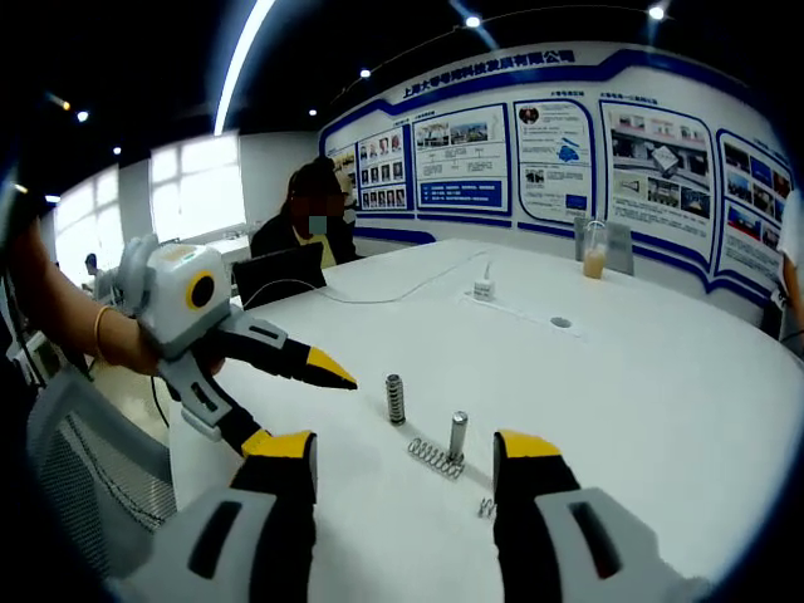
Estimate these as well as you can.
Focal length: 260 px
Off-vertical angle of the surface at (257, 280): 19 deg
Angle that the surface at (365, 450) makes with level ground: 0 deg
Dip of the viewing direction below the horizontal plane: 22 deg
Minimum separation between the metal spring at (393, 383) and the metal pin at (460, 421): 6 cm
